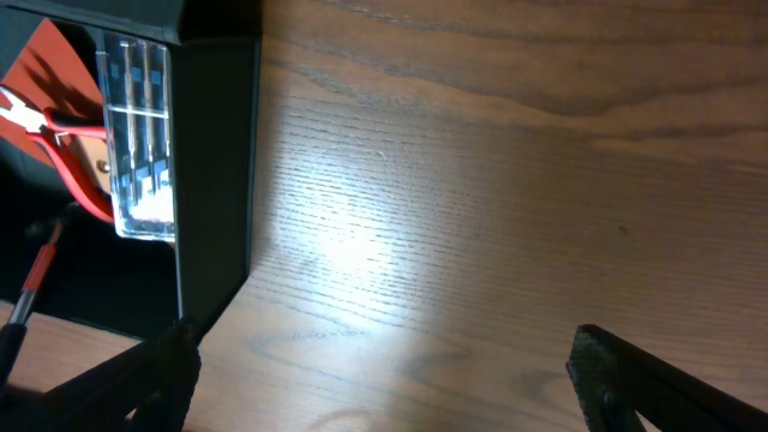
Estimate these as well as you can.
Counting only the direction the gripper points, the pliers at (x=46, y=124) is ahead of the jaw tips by 16.1 centimeters.
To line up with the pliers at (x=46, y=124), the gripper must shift left.
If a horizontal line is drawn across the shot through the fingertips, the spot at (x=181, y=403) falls below it.
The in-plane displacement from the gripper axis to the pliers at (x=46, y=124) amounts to 20.3 centimeters left and 2.4 centimeters up.
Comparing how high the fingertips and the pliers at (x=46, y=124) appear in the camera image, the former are lower.
